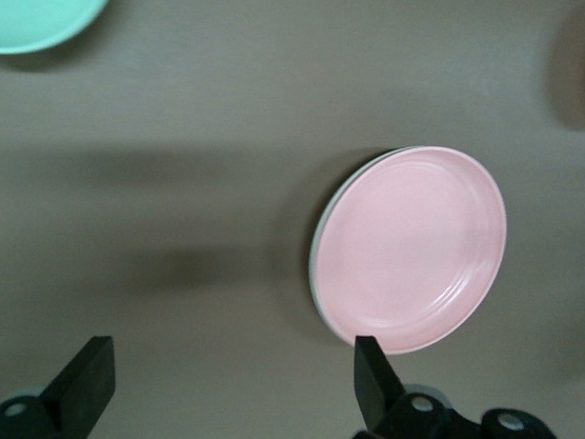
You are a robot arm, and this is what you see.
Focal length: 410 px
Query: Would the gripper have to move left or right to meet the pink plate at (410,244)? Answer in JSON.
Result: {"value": "right"}
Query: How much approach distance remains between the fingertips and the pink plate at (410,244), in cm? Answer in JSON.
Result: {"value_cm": 22.7}
